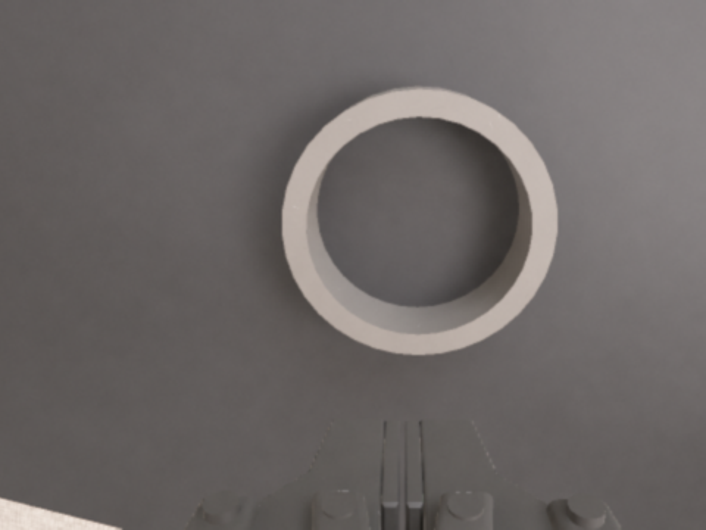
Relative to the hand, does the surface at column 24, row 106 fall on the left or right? Left!
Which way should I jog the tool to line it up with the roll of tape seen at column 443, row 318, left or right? Should be right.
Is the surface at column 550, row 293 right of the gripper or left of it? right
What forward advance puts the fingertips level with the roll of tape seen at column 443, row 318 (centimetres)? Looks like 11.3 centimetres.
